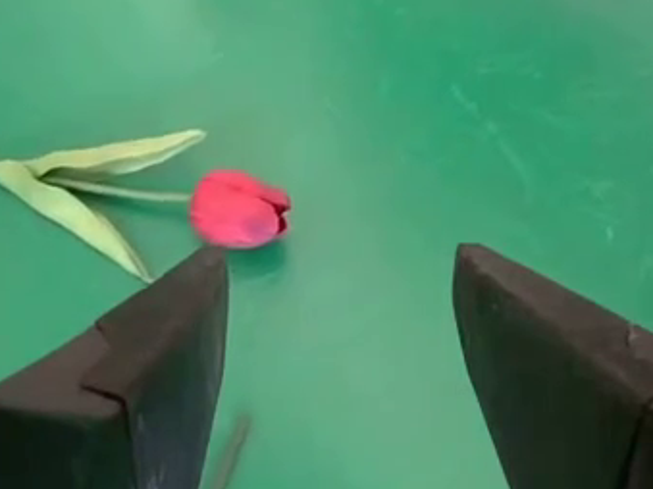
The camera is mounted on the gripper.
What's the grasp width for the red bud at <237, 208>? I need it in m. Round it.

0.05 m

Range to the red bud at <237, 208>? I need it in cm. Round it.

28 cm

